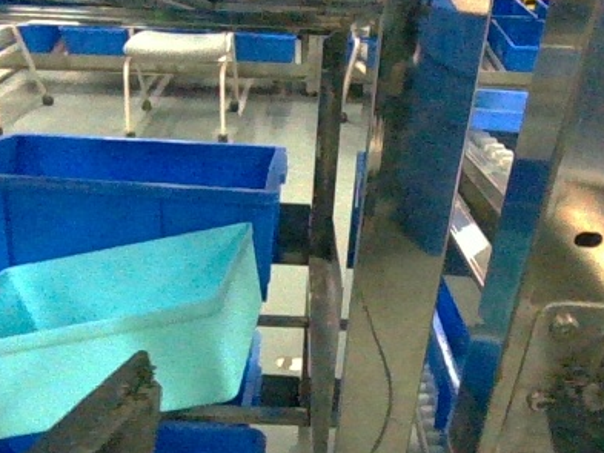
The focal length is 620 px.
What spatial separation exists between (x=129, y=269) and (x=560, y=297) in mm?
558

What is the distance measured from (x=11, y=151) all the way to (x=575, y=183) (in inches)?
39.57

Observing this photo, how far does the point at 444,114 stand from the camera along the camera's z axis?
0.785 ft

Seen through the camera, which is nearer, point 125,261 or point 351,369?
point 351,369

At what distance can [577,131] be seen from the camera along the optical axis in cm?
25.2

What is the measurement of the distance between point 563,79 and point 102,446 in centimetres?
23.7

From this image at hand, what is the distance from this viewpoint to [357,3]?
0.727ft

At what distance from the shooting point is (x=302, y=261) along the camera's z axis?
1.045 metres

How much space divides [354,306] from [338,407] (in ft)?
0.215

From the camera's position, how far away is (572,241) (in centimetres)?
27.6

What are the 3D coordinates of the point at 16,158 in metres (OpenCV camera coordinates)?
(-0.496, -0.117, 1.063)

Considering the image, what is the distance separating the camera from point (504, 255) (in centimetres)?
30.6

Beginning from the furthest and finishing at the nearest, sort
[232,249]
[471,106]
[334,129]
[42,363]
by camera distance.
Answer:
[334,129]
[232,249]
[42,363]
[471,106]

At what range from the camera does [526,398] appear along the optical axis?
32.1cm

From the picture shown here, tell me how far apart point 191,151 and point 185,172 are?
4.0cm

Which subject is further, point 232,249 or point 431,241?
point 232,249

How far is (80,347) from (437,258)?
36.0 cm

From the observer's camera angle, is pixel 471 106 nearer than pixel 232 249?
Yes

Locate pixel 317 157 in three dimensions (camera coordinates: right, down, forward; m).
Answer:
(0.025, -0.112, 1.009)

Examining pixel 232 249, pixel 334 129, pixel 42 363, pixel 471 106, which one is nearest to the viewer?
pixel 471 106

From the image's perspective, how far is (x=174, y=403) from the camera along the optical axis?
1.779 ft

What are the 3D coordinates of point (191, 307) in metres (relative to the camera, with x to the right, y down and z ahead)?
(-0.092, 0.069, 0.514)

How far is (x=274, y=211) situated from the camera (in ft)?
2.497
